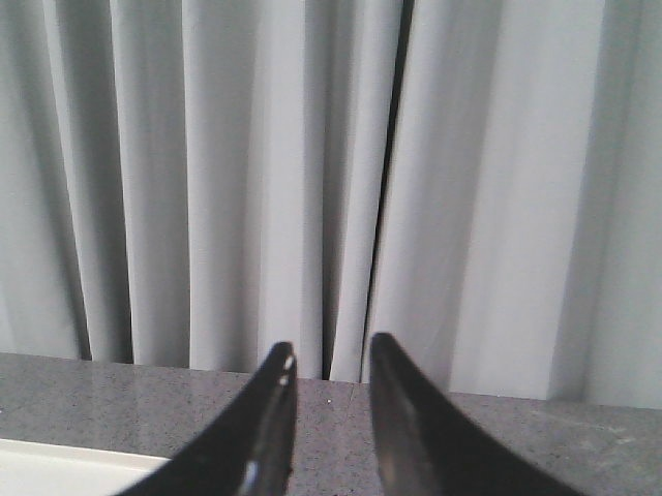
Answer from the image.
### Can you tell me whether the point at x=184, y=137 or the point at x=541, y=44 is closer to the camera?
The point at x=541, y=44.

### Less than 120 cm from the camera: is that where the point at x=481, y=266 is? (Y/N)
Y.

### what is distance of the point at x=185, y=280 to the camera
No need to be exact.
74 cm.

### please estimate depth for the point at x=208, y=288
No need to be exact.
69 cm.

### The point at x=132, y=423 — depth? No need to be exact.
58 cm.

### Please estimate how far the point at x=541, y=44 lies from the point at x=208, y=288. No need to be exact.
50 cm.

